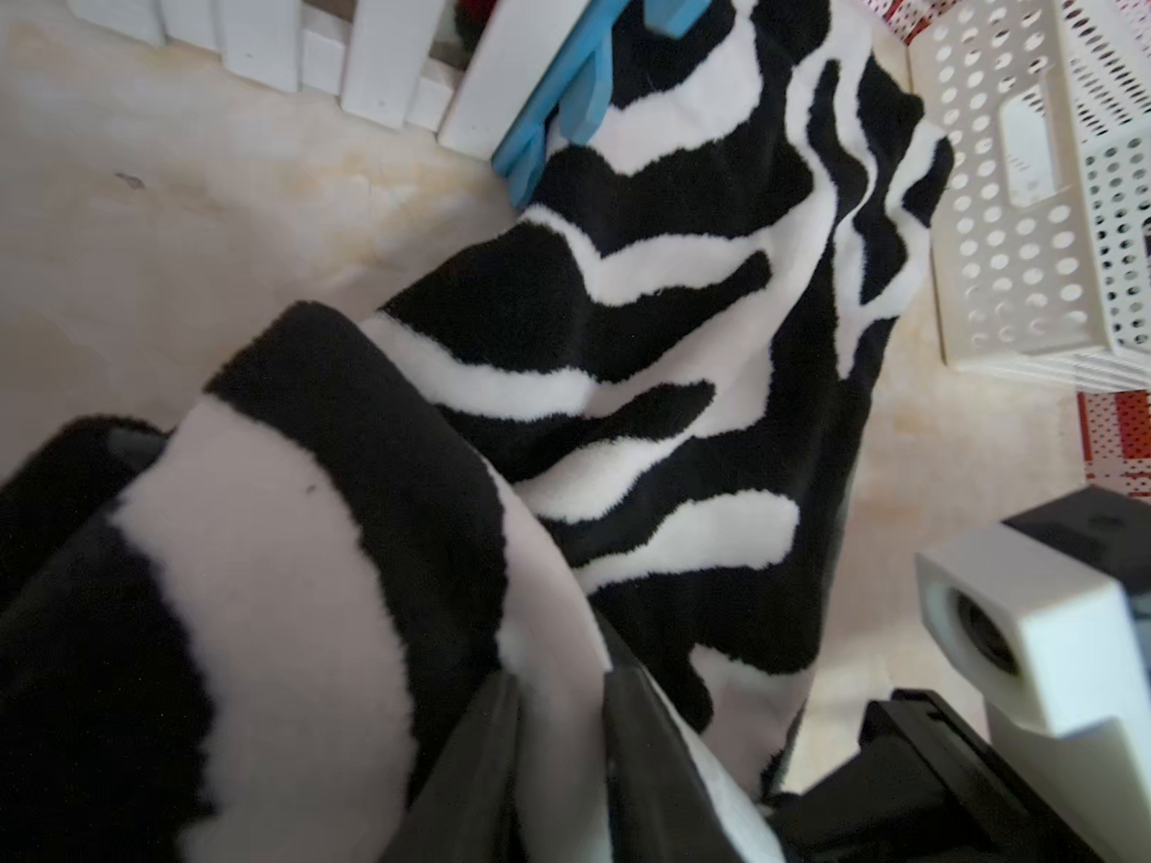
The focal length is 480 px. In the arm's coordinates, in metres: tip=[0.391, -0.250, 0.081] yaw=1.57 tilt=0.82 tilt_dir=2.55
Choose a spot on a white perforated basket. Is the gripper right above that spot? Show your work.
White perforated basket: pixel (1070, 249)
Spot straight below the gripper: (555, 699)
Offset right in the picture ≈ 0.331 m
Offset up in the picture ≈ 0.174 m
Picture right, in the arm's axes = (cos(yaw), sin(yaw)) = (cos(1.57), sin(1.57)) = (0.001, 1.000)
Picture up, in the arm's axes = (-sin(yaw), cos(yaw)) = (-1.000, 0.001)
Move = offset right · picture right + offset up · picture up = 0.331 · (0.001, 1.000) + 0.174 · (-1.000, 0.001) = (-0.174, 0.331) m
Goal = tip + move = (0.391, -0.250) + (-0.174, 0.331) = (0.217, 0.081) m
Length of the move = √((-0.174)² + 0.331²) = 0.374 m
Lined up (within 0.02 m)? 0.374 ≥ 0.02, so no
